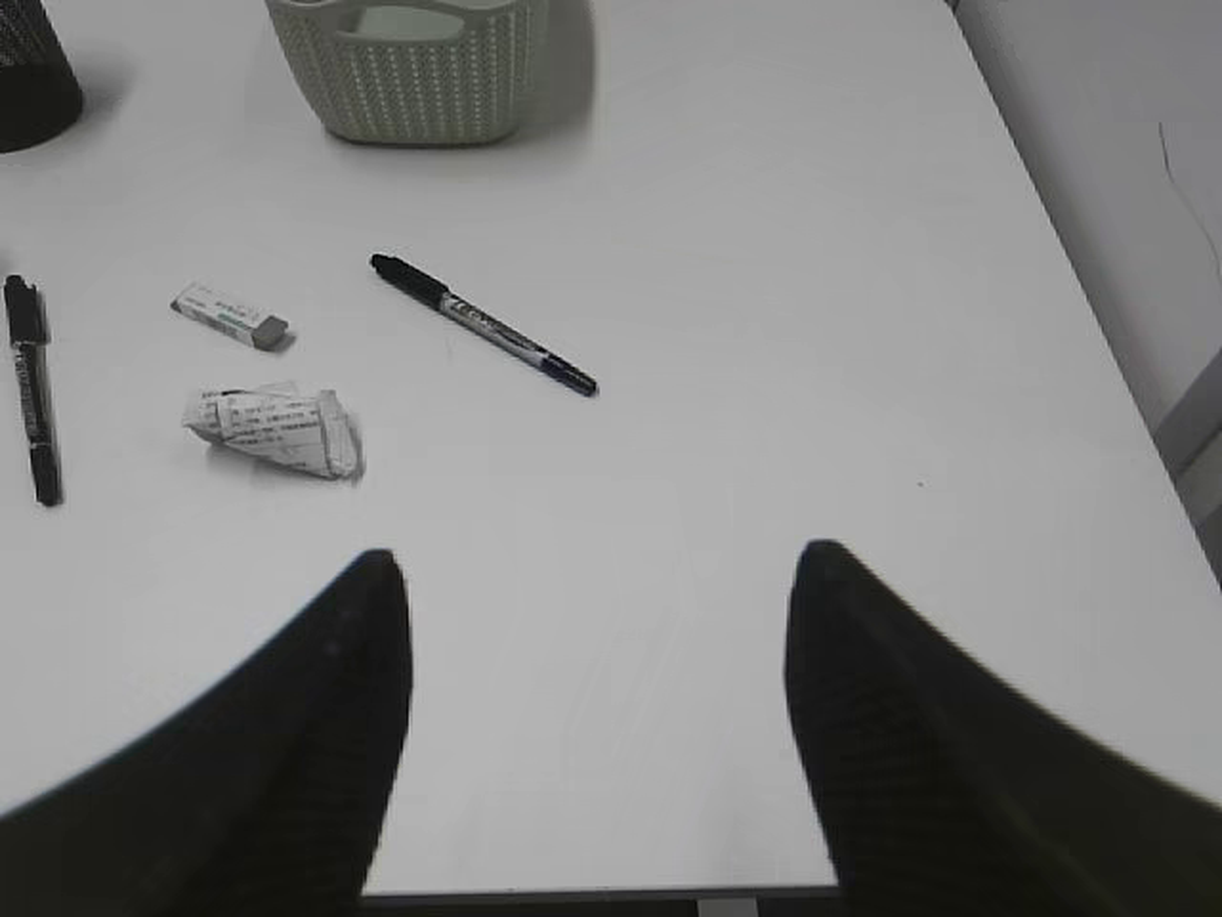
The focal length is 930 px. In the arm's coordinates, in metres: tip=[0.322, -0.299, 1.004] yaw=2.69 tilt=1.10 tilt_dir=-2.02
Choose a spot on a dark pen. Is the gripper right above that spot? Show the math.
Dark pen: at (396, 272)
Spot straight below the gripper: below the picture
Offset right in the picture ≈ -0.099 m
Offset up in the picture ≈ 0.300 m
Picture right, in the arm's axes = (cos(yaw), sin(yaw)) = (cos(2.69), sin(2.69)) = (-0.900, 0.436)
Picture up, in the arm's axes = (-sin(yaw), cos(yaw)) = (-0.436, -0.900)
Move = offset right × picture right + offset up × picture up = -0.099 × (-0.900, 0.436) + 0.300 × (-0.436, -0.900) = (-0.042, -0.313) m
Goal = tip + move = (0.322, -0.299) + (-0.042, -0.313) = (0.280, -0.612) m
Length of the move = √((-0.042)² + (-0.313)²) = 0.316 m
Lined up (within 0.02 m)? 0.316 ≥ 0.02, so no
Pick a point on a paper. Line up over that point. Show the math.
Paper: at (277, 425)
Spot straight below the gripper: below the picture
Offset right in the picture ≈ -0.130 m
Offset up in the picture ≈ 0.187 m
Picture right, in the arm's axes = (cos(yaw), sin(yaw)) = (cos(2.69), sin(2.69)) = (-0.900, 0.436)
Picture up, in the arm's axes = (-sin(yaw), cos(yaw)) = (-0.436, -0.900)
Move = offset right × picture right + offset up × picture up = -0.130 × (-0.900, 0.436) + 0.187 × (-0.436, -0.900) = (0.035, -0.225) m
Goal = tip + move = (0.322, -0.299) + (0.035, -0.225) = (0.357, -0.524) m
Length of the move = √(0.035² + (-0.225)²) = 0.228 m
Already lined up (within 0.02 m)? 0.228 ≥ 0.02, so no
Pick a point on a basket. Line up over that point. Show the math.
Basket: at (392, 71)
Spot straight below the gripper: below the picture
Offset right in the picture ≈ -0.103 m
Offset up in the picture ≈ 0.393 m
Picture right, in the arm's axes = (cos(yaw), sin(yaw)) = (cos(2.69), sin(2.69)) = (-0.900, 0.436)
Picture up, in the arm's axes = (-sin(yaw), cos(yaw)) = (-0.436, -0.900)
Move = offset right × picture right + offset up × picture up = -0.103 × (-0.900, 0.436) + 0.393 × (-0.436, -0.900) = (-0.079, -0.399) m
Goal = tip + move = (0.322, -0.299) + (-0.079, -0.399) = (0.243, -0.698) m
Length of the move = √((-0.079)² + (-0.399)²) = 0.407 m
Already lined up (within 0.02 m)? 0.407 ≥ 0.02, so no
